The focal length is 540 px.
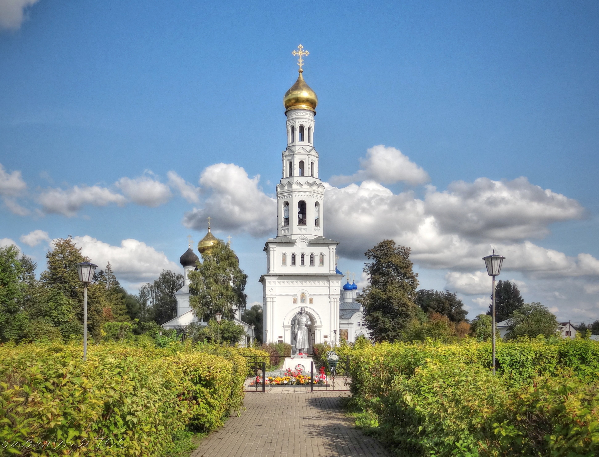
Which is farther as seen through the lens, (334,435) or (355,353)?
(355,353)

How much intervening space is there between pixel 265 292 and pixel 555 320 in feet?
66.4

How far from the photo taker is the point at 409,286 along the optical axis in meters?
38.1

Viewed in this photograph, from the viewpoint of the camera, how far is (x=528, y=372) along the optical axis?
485 inches

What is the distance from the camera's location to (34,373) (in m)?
4.38

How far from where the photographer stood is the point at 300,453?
26.5 feet

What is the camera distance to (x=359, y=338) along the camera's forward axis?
23.5 metres

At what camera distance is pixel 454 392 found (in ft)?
20.3

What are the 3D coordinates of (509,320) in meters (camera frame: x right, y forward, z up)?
(18.40, 47.00, -8.09)

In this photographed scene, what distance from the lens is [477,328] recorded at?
112 ft

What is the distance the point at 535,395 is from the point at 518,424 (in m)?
0.30

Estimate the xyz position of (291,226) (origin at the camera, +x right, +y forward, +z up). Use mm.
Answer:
(-649, 42531, 177)

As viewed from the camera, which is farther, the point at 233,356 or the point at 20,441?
the point at 233,356

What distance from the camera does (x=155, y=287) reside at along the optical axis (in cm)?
6819

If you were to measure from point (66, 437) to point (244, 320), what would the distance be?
68866 millimetres

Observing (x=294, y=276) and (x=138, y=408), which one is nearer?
(x=138, y=408)

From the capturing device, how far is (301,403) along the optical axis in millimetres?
14086

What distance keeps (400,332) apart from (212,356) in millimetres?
27795

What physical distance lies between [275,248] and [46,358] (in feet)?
120

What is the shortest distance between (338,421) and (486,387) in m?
6.04

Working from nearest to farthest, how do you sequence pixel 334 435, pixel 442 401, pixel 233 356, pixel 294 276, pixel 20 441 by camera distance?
1. pixel 20 441
2. pixel 442 401
3. pixel 334 435
4. pixel 233 356
5. pixel 294 276

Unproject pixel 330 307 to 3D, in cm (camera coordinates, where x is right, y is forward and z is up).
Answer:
(237, 4097, -605)

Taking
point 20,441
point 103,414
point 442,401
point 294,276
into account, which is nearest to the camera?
point 20,441
